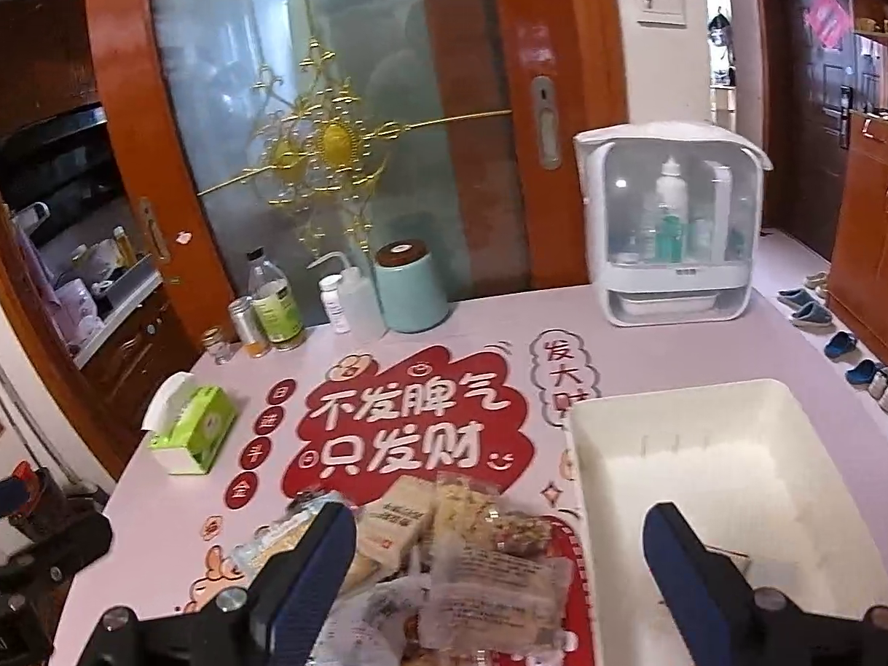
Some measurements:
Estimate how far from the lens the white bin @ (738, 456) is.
In camera coordinates, the white bin @ (738, 456) has a depth of 0.452 m.
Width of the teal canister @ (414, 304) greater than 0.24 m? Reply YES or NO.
NO.
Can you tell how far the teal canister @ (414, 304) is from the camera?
Relative to the camera, the teal canister @ (414, 304) sits at a depth of 0.715 m.
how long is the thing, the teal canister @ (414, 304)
The estimate for the length of the teal canister @ (414, 304) is 0.157 m.
